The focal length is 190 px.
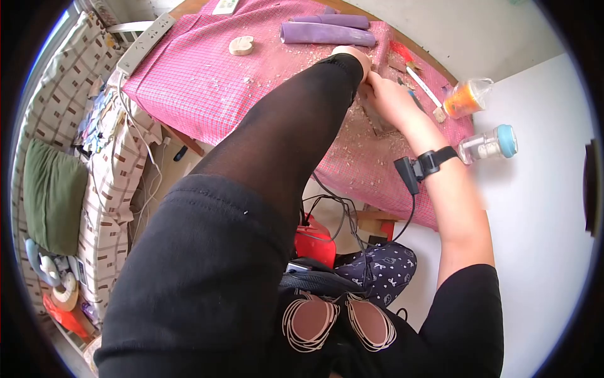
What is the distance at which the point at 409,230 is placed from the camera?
0.825 m

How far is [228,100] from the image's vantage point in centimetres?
30.0

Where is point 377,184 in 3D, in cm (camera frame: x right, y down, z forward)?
(13.8, -0.5, 34.8)

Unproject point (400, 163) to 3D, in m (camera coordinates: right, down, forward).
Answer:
(0.172, -0.043, 0.315)

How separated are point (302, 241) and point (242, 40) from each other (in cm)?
57.6

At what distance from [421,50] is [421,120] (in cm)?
47.7

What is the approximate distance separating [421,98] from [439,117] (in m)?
0.076

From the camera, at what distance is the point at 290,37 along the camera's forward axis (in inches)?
12.48

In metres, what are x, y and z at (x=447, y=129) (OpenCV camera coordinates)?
(0.418, -0.169, 0.431)

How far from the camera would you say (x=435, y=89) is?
44.8 cm

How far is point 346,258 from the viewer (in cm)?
75.3

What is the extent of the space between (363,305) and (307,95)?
0.935 feet

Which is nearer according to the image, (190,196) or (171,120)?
(190,196)

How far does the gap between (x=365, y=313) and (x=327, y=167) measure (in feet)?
0.802

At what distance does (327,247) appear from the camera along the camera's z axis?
1.979 ft

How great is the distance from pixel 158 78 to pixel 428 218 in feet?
2.258

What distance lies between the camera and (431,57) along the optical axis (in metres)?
0.481

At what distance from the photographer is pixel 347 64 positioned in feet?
0.760

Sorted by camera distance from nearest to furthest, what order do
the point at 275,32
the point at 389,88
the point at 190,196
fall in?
the point at 190,196, the point at 389,88, the point at 275,32

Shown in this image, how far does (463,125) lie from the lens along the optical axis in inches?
17.90

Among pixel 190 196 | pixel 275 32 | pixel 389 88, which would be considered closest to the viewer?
pixel 190 196

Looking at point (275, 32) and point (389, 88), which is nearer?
point (389, 88)
